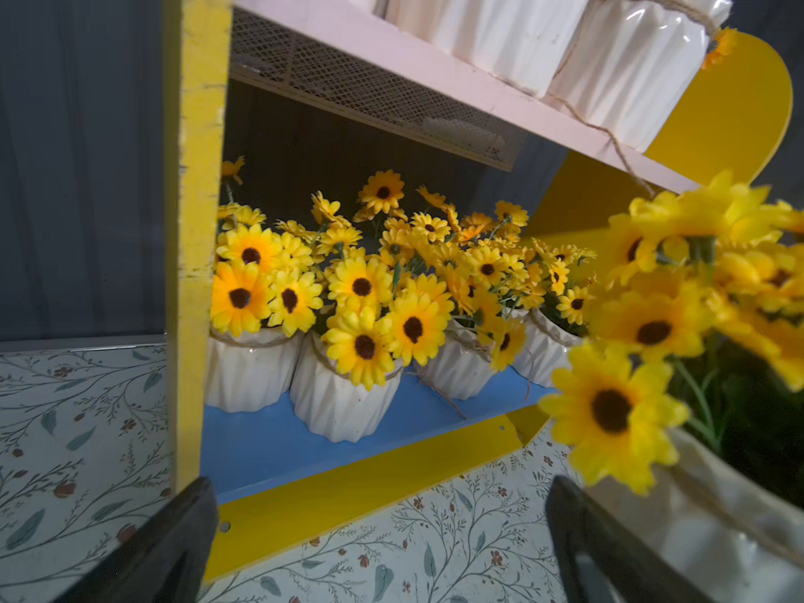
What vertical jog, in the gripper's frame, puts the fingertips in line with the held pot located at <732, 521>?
21 mm down
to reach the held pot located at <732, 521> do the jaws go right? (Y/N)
Y
